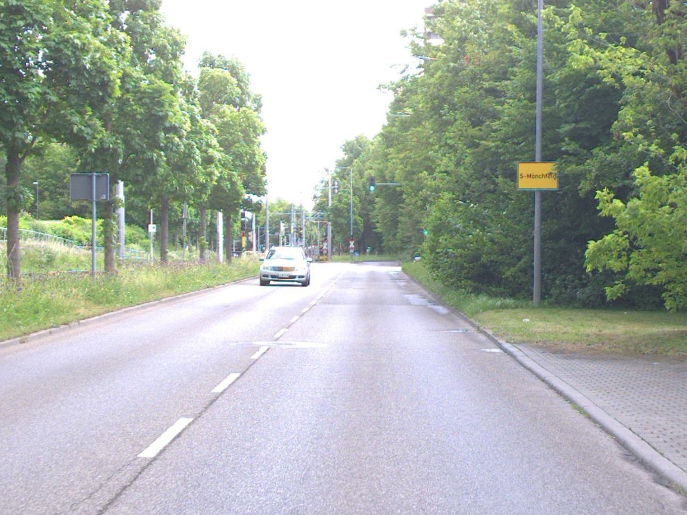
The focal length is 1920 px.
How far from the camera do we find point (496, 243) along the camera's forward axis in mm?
43679

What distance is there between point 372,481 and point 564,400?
7.34m

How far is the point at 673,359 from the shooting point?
25083 millimetres

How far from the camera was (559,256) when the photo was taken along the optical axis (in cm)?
4353

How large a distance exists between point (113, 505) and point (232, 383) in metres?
9.69

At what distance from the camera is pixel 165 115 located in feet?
159

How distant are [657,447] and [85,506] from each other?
523 centimetres

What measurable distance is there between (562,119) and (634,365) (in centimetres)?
1845

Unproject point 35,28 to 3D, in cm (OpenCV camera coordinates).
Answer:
(-558, -412, 3501)

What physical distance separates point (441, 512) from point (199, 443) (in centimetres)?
405

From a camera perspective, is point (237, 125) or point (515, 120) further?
point (237, 125)

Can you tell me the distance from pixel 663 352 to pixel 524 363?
2105 millimetres

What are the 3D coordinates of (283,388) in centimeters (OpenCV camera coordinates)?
(-64, 138, 2035)

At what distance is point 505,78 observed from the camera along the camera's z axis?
49.0 meters

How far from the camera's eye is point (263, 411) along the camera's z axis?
1779cm

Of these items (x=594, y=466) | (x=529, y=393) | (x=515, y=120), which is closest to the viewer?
(x=594, y=466)

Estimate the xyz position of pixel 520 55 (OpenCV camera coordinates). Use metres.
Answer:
(4.48, -5.08, 48.44)

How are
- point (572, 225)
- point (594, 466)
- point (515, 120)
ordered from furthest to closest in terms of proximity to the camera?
point (515, 120)
point (572, 225)
point (594, 466)

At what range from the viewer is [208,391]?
787 inches

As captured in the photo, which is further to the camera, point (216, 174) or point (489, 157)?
point (216, 174)

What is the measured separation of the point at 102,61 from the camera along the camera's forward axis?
36.0 metres

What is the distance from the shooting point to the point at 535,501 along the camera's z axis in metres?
11.7
